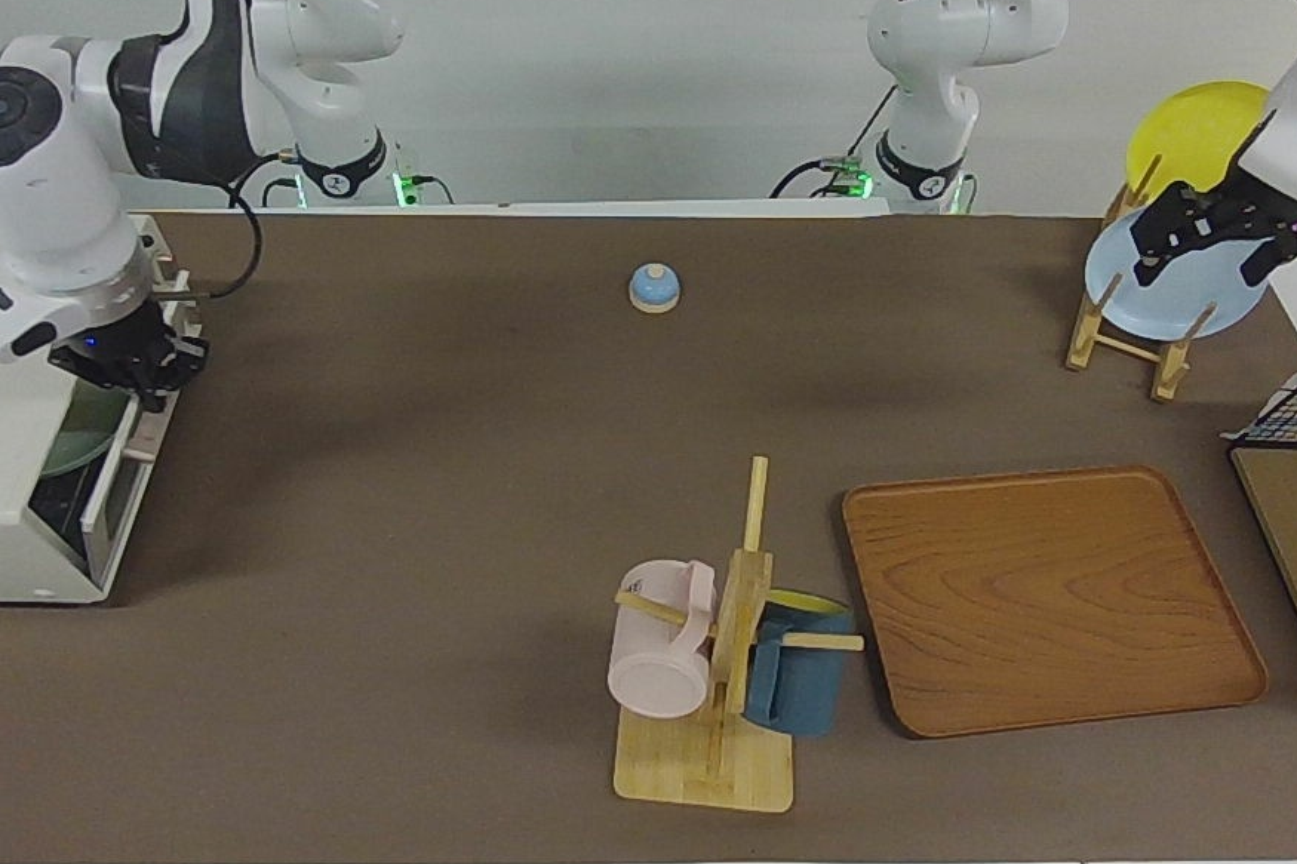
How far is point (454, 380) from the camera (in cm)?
108.2
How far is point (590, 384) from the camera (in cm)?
107.8
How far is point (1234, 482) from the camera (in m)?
1.017
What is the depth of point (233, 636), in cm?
89.6
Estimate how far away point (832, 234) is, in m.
1.236
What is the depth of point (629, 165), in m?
1.980
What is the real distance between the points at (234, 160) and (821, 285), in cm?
74.6
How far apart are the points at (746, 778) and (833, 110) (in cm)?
143.5
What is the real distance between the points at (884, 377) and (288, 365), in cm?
71.3
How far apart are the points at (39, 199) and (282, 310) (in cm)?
57.3
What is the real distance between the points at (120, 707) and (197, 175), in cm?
51.9
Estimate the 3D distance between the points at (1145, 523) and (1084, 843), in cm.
35.1
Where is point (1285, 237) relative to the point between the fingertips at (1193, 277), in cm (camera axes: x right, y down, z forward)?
2.5, -2.1, -7.1
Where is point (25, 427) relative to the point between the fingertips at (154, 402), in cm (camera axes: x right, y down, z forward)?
-8.0, 2.1, -6.1
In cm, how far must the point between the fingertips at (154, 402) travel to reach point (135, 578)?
20.4
